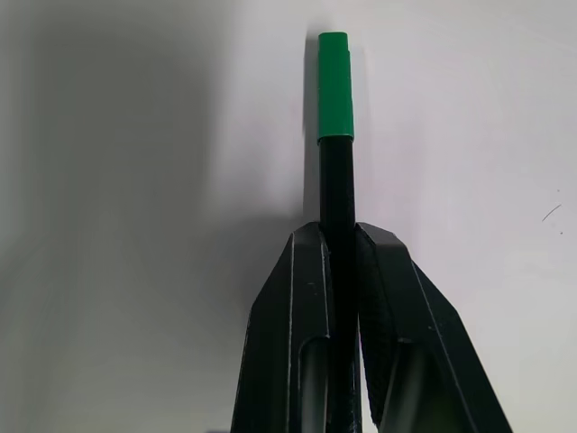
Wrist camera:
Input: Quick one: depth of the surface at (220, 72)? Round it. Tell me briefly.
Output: The surface at (220, 72) sits about 11 cm away.
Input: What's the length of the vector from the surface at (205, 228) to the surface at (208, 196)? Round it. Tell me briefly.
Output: That's roughly 1 cm.
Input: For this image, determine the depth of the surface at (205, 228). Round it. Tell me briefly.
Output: 10 cm.
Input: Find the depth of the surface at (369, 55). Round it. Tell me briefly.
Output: The depth is 12 cm.
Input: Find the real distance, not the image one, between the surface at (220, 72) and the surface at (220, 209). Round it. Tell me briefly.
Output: I'd say 4 cm.
